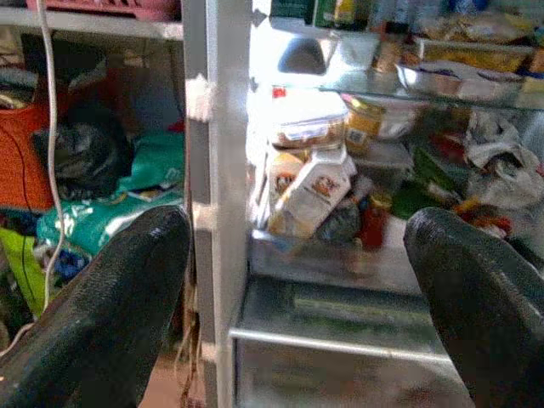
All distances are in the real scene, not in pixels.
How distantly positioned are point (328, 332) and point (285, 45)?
45.2 cm

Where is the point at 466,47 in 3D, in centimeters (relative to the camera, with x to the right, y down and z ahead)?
(29.7, -23.4, 52.4)

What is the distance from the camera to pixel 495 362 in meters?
0.065

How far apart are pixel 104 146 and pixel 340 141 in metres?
0.440

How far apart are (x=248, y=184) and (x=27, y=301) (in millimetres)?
693

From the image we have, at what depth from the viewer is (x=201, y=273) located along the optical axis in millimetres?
475

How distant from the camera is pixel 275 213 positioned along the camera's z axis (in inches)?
23.26

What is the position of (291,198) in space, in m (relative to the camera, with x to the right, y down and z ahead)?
(0.031, -0.003, 0.566)

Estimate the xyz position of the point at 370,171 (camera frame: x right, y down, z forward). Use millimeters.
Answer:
(165, -49, 579)

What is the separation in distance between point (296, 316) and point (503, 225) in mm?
362

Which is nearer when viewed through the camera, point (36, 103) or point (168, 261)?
point (168, 261)

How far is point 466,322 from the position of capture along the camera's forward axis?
7.3 centimetres

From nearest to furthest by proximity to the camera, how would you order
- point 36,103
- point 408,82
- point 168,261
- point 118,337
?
point 118,337 → point 168,261 → point 408,82 → point 36,103

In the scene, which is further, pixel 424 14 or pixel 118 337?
pixel 424 14

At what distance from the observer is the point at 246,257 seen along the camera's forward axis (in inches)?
24.09

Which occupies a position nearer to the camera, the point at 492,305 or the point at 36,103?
the point at 492,305

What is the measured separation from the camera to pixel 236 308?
579 millimetres

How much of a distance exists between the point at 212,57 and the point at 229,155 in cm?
12.5

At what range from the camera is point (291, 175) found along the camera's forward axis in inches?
24.67

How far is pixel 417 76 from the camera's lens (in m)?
0.451

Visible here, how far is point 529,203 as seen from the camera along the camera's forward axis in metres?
0.526

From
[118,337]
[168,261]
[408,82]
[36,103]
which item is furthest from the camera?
[36,103]

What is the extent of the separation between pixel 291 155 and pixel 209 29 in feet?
0.951
